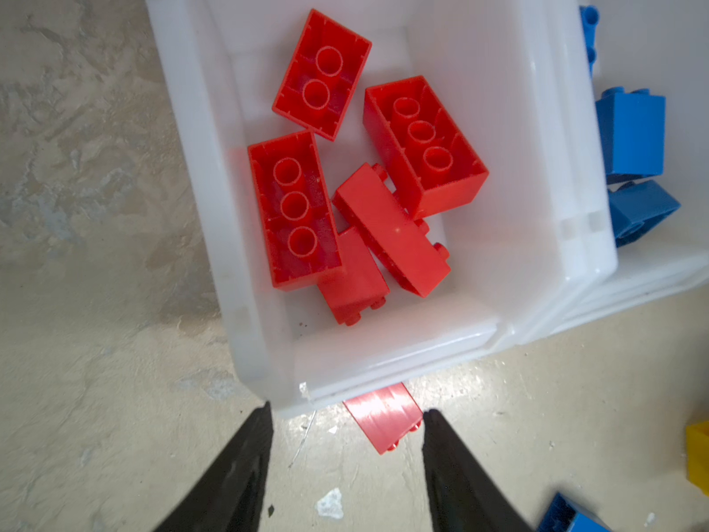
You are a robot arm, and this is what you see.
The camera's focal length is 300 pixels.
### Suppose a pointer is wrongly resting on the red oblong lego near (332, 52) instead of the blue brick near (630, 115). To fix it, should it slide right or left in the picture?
right

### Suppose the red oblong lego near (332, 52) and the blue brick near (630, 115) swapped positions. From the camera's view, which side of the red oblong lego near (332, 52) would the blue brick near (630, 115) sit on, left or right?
left

